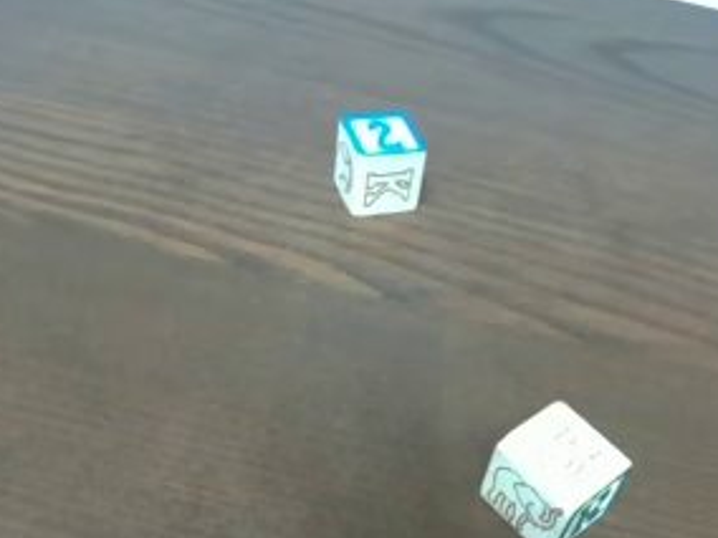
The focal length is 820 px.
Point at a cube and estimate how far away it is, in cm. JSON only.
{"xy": [554, 478], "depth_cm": 23.4}
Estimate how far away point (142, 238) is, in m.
0.315
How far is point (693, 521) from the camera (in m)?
0.269
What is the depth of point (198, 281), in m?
0.304
